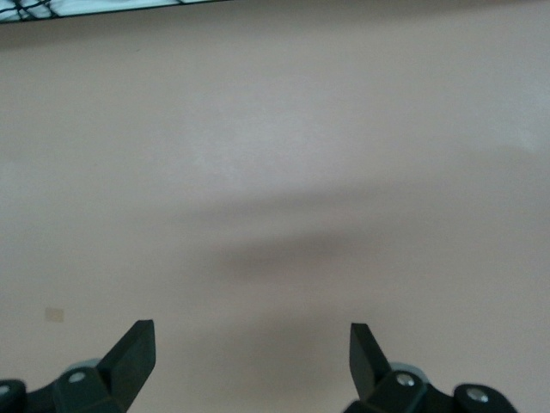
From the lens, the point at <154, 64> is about 50.7 cm away.
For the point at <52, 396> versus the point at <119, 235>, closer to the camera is the point at <52, 396>.
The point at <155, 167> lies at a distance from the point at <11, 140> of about 22.4 cm.
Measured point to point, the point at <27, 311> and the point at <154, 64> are 45.3 cm apart.
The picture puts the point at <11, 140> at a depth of 51.2 cm.
